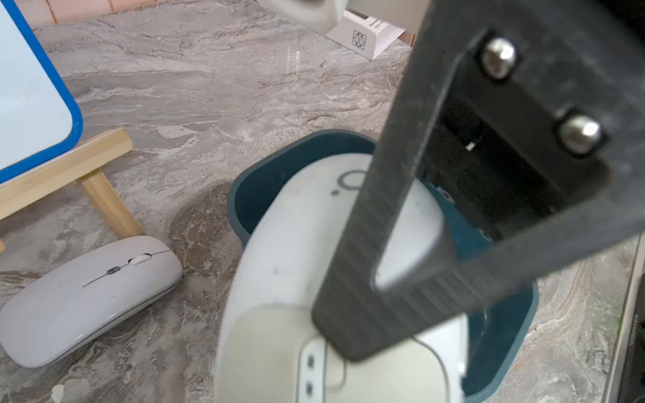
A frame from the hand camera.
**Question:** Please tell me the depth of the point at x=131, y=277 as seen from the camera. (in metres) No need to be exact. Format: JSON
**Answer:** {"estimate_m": 0.30}

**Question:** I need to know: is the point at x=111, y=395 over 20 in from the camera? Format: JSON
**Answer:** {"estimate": false}

